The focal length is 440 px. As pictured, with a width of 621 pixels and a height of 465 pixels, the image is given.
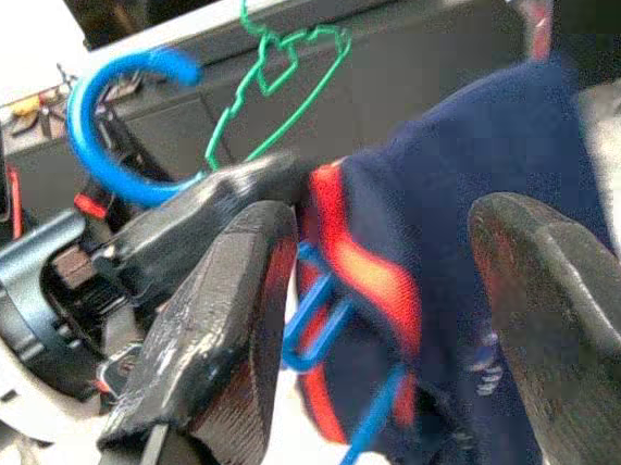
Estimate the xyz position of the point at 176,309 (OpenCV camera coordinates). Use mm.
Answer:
(-20, 11, 64)

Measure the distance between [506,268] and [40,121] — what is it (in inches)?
50.94

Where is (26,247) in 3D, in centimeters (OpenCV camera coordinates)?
(-8.5, 0.4, 13.1)

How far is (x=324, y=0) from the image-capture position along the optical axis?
3.230 ft

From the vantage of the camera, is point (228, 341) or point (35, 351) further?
point (35, 351)

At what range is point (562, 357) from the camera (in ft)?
0.22

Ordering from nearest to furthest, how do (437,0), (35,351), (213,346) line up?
(213,346)
(35,351)
(437,0)

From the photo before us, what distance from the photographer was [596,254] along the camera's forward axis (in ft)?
0.22

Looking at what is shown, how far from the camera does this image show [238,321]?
2.39 inches

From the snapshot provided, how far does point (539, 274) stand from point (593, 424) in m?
0.02

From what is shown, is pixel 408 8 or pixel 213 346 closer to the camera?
pixel 213 346

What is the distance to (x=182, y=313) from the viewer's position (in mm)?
63

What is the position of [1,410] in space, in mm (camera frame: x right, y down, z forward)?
(-95, 54, 136)

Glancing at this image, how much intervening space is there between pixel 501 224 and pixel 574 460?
4.0 cm

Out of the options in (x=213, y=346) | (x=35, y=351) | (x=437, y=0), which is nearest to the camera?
(x=213, y=346)

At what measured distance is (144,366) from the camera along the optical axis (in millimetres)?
62

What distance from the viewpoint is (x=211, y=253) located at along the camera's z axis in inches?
2.81

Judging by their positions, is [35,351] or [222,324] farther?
[35,351]

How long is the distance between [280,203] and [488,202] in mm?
45

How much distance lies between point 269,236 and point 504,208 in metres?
0.05

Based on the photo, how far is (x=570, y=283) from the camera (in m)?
0.06

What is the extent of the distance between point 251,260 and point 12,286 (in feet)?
0.32

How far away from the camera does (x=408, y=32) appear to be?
921mm
